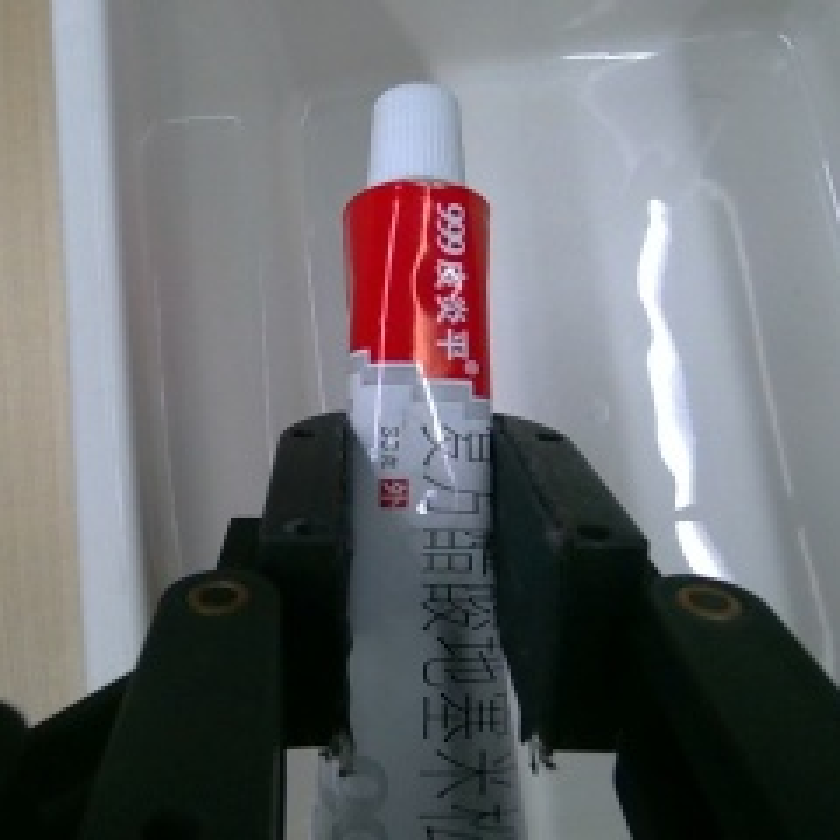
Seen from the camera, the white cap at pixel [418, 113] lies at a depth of 112 mm.
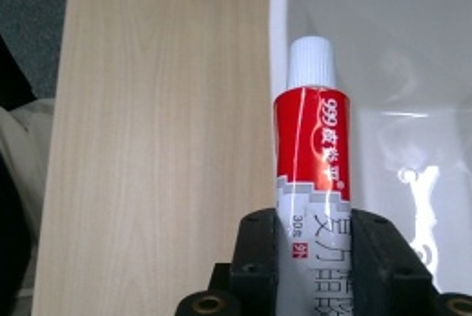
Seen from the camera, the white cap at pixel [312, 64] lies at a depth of 111 mm.
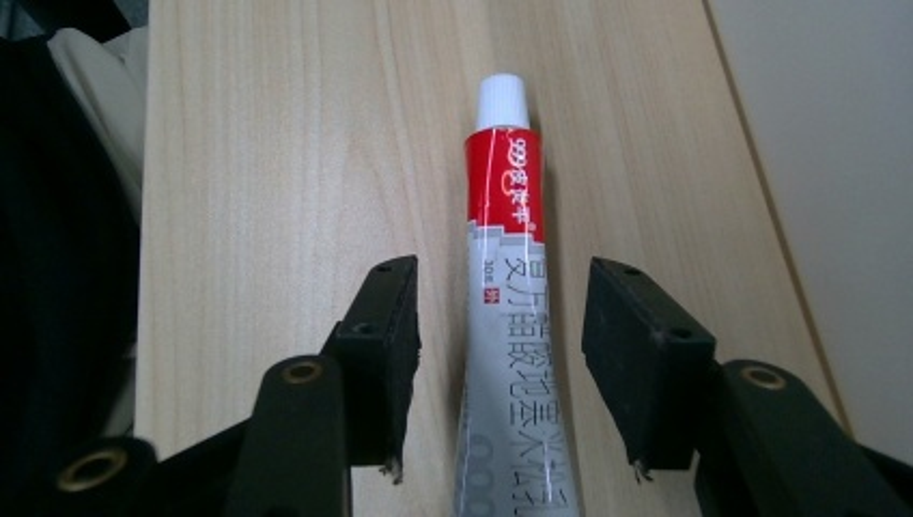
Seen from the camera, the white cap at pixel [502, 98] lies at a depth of 125 mm.
